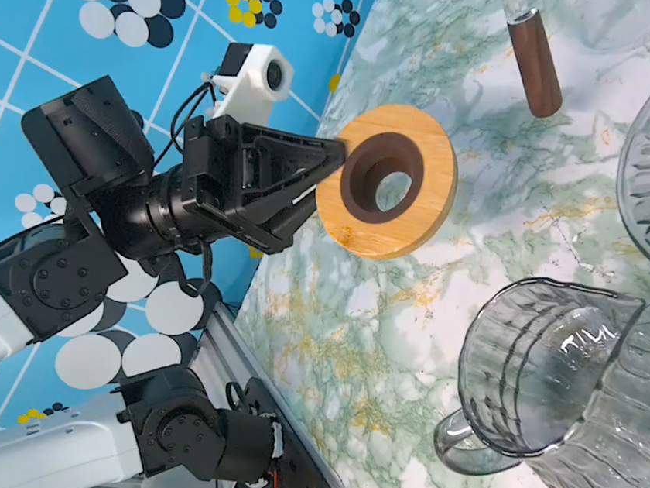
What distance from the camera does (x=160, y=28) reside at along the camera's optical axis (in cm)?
70.4

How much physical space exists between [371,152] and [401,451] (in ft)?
0.703

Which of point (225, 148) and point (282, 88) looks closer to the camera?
point (225, 148)

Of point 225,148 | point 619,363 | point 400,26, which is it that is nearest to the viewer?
point 619,363

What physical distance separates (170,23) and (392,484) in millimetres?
584

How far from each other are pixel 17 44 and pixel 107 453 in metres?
0.449

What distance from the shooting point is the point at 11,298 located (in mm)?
387

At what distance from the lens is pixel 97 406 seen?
0.469 m

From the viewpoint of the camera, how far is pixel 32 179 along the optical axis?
0.692 metres

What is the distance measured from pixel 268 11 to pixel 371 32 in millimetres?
150

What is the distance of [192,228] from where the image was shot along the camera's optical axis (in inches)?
15.91

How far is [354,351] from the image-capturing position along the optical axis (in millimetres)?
486

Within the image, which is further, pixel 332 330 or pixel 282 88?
pixel 332 330

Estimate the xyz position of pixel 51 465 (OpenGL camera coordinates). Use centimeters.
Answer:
(-20.9, -16.4, -42.8)

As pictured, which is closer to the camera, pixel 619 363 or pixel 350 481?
pixel 619 363

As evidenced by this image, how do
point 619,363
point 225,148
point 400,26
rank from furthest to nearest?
point 400,26, point 225,148, point 619,363

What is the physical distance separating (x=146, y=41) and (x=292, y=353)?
40.5 cm

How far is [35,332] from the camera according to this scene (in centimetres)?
39.7

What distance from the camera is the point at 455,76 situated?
0.503m

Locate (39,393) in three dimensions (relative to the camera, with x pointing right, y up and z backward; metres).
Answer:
(-0.376, -0.193, -0.751)

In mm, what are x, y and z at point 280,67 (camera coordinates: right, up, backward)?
(-30, 130, -437)

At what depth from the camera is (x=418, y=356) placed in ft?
1.341

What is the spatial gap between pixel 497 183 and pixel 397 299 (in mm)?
129
